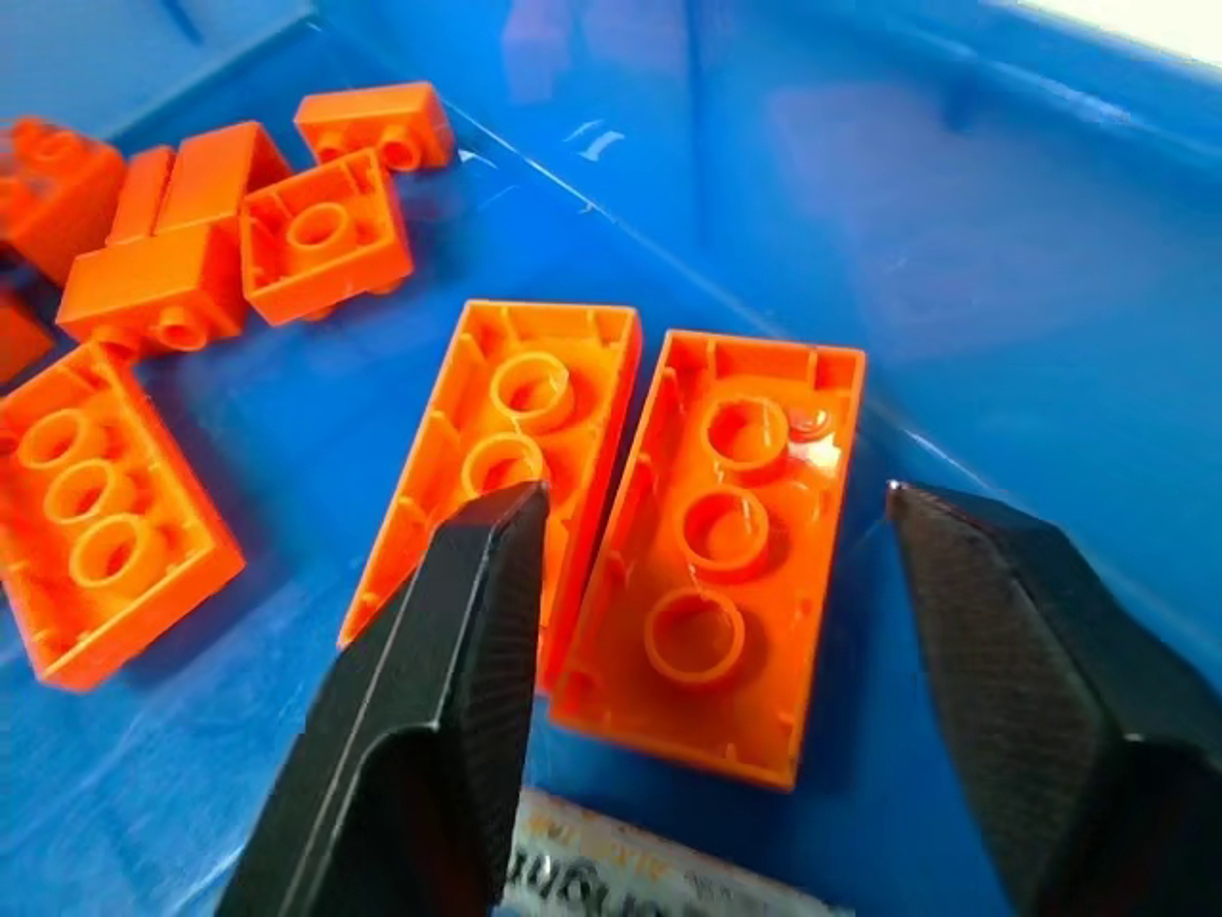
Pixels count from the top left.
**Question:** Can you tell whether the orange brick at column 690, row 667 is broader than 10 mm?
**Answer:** yes

